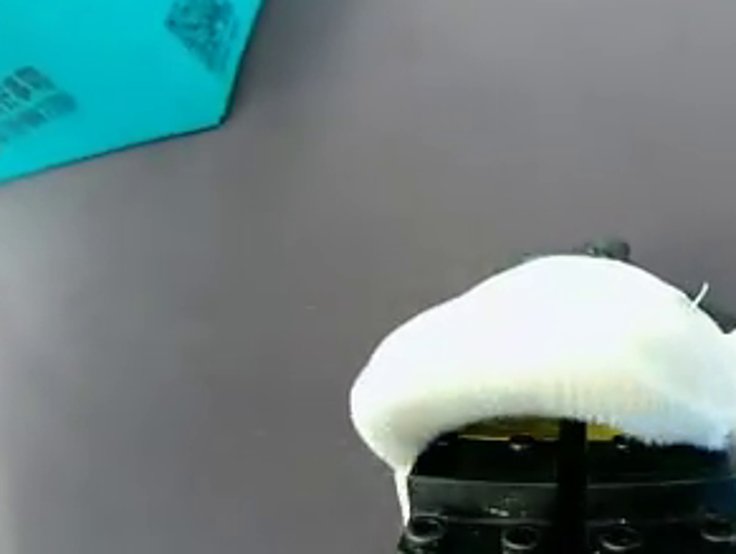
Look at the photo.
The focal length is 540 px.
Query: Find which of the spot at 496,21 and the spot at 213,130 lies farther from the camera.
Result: The spot at 213,130 is more distant.
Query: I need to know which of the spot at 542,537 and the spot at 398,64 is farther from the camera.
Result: The spot at 398,64 is further.
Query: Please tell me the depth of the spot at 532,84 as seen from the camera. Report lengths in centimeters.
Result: Maybe 19.0cm.
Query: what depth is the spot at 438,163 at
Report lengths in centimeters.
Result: 20.1cm or so.
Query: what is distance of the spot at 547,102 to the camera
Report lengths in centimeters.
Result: Looks like 18.6cm.
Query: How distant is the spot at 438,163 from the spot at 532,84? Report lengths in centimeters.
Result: roughly 4.8cm
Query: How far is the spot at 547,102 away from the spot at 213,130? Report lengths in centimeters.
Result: Looks like 17.4cm.
